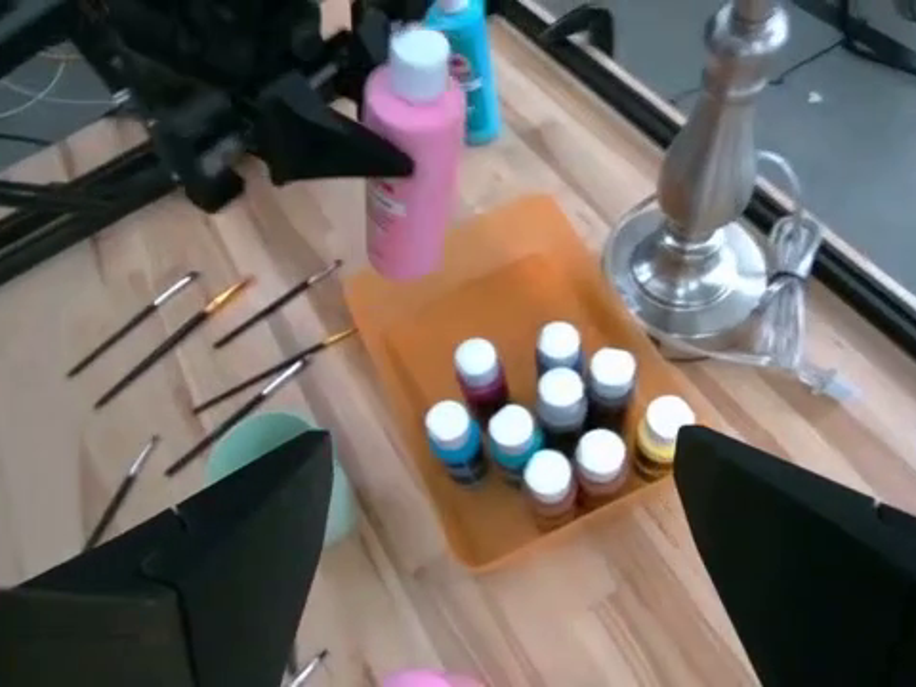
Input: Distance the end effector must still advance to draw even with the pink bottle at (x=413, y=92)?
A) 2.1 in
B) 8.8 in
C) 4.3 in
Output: B)
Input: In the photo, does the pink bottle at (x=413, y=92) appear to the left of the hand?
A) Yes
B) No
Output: A)
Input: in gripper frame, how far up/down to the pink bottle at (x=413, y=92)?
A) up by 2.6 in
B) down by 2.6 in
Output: A)
